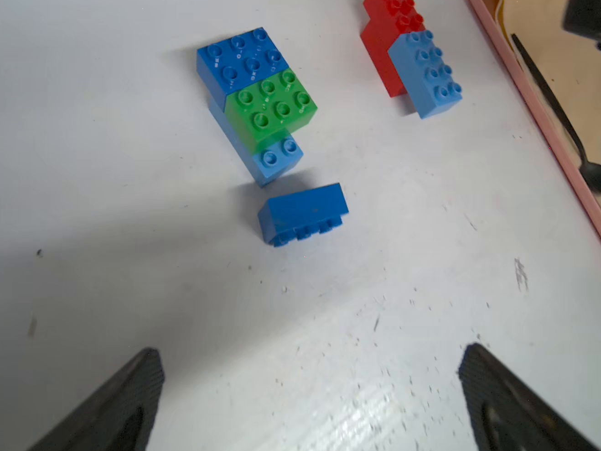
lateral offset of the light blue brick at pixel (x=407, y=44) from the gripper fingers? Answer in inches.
3.1 inches to the right
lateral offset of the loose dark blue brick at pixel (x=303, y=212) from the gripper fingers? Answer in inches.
0.1 inches to the left
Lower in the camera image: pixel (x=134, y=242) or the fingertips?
the fingertips
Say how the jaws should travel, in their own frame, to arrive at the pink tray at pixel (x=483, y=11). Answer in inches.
7.9 inches to the right, 3.7 inches up, 13.1 inches forward
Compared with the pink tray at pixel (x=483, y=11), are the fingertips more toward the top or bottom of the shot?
bottom
